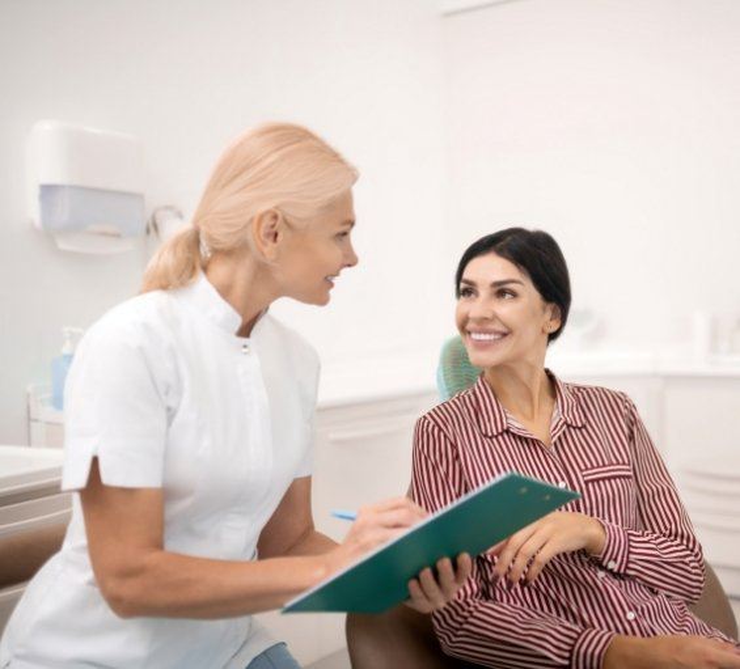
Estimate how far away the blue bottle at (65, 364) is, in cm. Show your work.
Edge pixels: (73, 327), (52, 407)
Actual size: about 22.2 cm
Size in pixels = sqrt((73 - 52)^2 + (407 - 327)^2) = 83 px
Focal length: about 940 px
Depth = focal length * actual size / size in pixels = 940 * 22.2 / 83 = 251.4 cm
